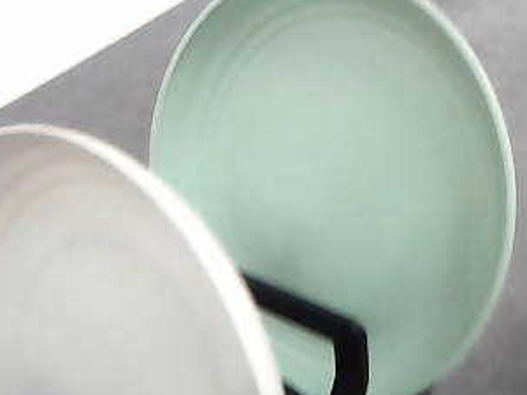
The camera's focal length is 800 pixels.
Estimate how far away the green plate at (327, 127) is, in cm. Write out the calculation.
Real size ≈ 19.2 cm
Edges: (213, 4), (493, 303)
Size in pixels = √((493 - 213)² + (303 - 4)²) = 410 px
Distance from the camera = focal length · real size / size in pixels = 800 · 19.2 / 410 = 37.5 cm
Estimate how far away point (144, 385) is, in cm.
30.1
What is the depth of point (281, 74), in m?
0.392
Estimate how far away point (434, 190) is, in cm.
35.5
